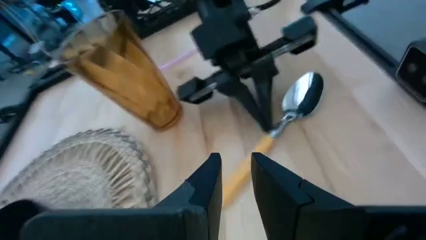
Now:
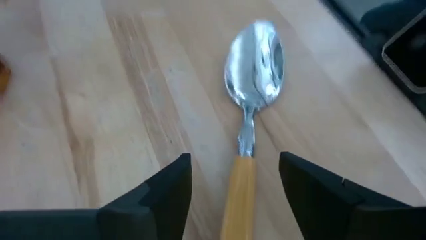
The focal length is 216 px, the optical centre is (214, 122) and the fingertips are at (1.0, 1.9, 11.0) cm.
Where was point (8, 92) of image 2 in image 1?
[181, 116]
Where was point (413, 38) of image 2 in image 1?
[409, 65]
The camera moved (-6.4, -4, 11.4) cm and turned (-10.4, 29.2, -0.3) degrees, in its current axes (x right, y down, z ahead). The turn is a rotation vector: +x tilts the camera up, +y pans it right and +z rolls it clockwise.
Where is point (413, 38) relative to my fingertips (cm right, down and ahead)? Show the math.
Match in image 1: (409, 65)
Lens distortion: small
With the camera's turn undone = (409, 65) rotated by (10.4, -29.2, 0.3) degrees = (269, 41)
Shift in x = 269 - 413 = -144 px
Pixels from centre = 269 - 214 = 55 px
Depth = (focal length * move right - pixels from centre * move ahead) / shift = (216 * (-6.4) - 55 * 11.4) / (-144) = (-1382.4 - 627) / (-144) = -2009.4 / (-144) = 14.0 cm
Right of the camera = (x - centre x) * depth / focal length = (413 - 214) * 14.0 / 216 = 12.9 cm
Down from the camera = (y - centre y) * depth / focal length = (38 - 122) * 14.0 / 216 = -5.4 cm
Offset = (right, down, depth) - fingertips = (12.9, -5.4, 14.0) - (1.0, 1.9, 11.0) = (11.9, -7.3, 3.0) cm
Is that point where the fingertips would close? no
